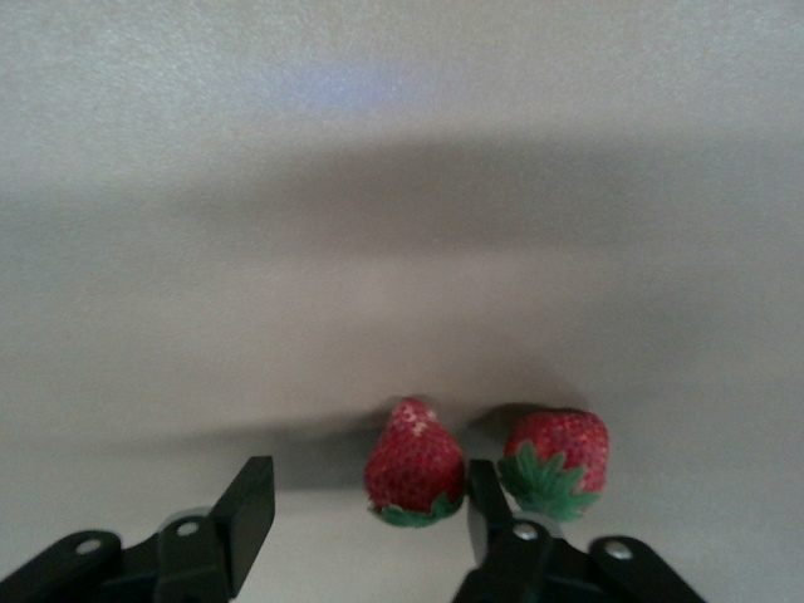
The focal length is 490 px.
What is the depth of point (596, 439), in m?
0.149
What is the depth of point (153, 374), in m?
0.152
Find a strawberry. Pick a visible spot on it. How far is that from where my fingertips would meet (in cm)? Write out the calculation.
Where the fingertips would meet: pixel (373, 480), depth ≈ 16.4 cm
Strawberry: pixel (415, 476), depth ≈ 14.1 cm
Ahead = object depth − fingertip depth = 14.1 − 16.4 = -2.3 cm
Right of the fingertips ≈ 1.4 cm
Down from the fingertips ≈ -0.9 cm
Straight-line distance = √(ahead² + right² + down²) = √((-2.3)² + 1.4² + (-0.9)²) = 2.8 cm
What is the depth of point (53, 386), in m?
0.151
